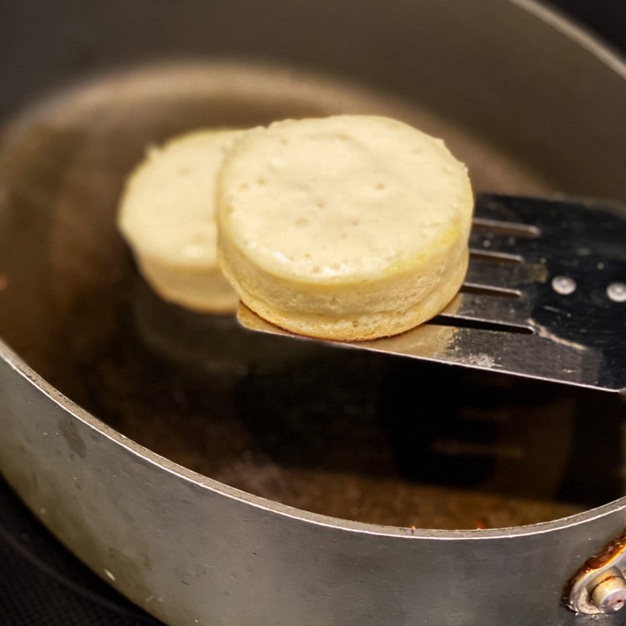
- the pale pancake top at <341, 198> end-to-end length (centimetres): 8
